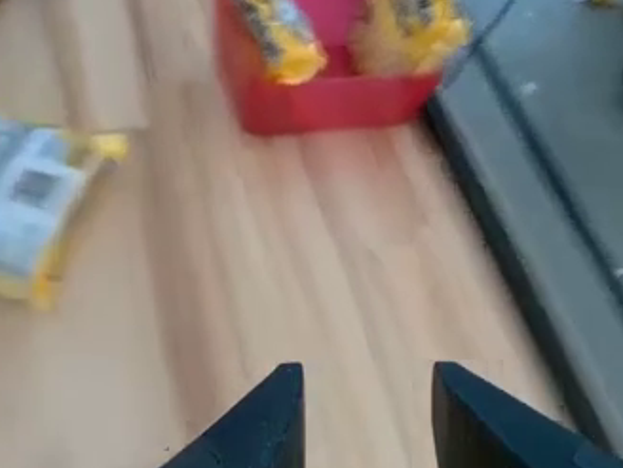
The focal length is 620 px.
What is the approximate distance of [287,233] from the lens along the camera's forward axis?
0.487 m

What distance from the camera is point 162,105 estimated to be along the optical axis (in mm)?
530

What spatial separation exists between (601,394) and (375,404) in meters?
0.174

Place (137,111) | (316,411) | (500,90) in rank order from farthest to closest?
(500,90) → (137,111) → (316,411)

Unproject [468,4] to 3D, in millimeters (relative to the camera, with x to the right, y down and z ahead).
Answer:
(579, -840, 2331)

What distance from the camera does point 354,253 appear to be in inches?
19.38

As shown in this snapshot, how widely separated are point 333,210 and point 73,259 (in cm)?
20.4

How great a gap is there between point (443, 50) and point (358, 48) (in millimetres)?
104

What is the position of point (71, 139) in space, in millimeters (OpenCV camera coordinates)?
(-173, -67, 451)

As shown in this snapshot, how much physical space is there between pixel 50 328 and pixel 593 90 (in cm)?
224.0

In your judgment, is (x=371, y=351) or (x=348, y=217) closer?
(x=371, y=351)

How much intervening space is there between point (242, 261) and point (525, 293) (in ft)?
0.746

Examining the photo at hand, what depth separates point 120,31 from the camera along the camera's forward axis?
1.861 feet

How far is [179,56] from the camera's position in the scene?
569 mm

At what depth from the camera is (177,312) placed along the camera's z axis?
426mm

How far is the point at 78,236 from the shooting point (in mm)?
440

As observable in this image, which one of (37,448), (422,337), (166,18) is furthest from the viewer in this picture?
(166,18)

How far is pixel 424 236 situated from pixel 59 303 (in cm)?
28.8

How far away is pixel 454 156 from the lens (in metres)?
0.562

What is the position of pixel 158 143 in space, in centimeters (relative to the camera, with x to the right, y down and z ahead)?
(-12.4, -7.2, 50.7)

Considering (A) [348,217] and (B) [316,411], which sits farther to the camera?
(A) [348,217]

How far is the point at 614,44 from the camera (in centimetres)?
242.7

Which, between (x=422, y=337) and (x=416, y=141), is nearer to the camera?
(x=422, y=337)
